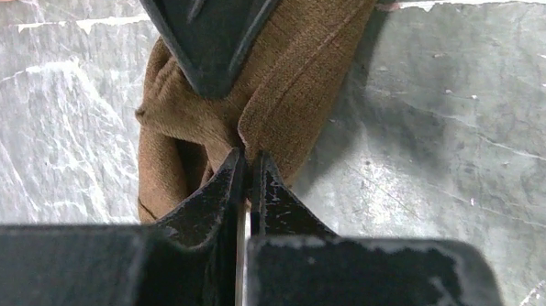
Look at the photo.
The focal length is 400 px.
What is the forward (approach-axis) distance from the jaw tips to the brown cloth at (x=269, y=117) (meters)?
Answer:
0.015 meters.
